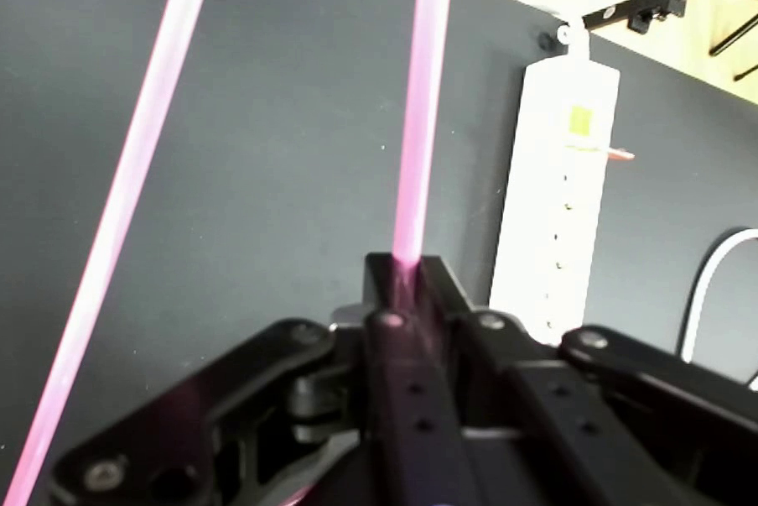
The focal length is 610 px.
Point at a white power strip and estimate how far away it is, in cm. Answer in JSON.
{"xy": [571, 85], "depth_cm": 41.8}
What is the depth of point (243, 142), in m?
0.369
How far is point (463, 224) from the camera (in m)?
0.432
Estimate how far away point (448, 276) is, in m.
0.154
